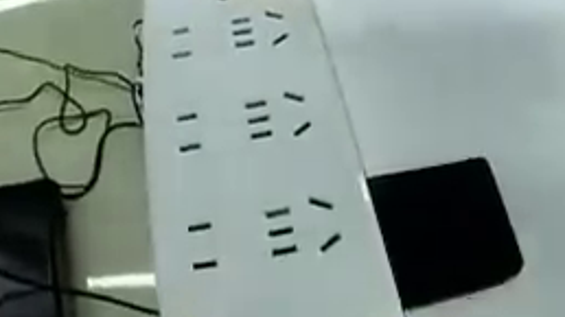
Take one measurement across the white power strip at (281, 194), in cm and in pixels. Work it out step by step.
Physical span ≈ 7.2 cm
Opposite edges: (152, 231), (363, 171)
Apparent span = sqrt((363 - 152)^2 + (231 - 171)^2) = 219 px
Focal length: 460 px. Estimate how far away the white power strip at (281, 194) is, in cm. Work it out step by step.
Distance = focal length * physical span / apparent span = 460 * 7.2 / 219 = 15.1 cm
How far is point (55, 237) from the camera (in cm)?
81.8
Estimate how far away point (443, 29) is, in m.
0.212
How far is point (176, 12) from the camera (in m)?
0.191
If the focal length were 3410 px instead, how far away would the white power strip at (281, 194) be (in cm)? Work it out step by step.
Distance = focal length * physical span / apparent span = 3410 * 7.2 / 219 = 112.1 cm
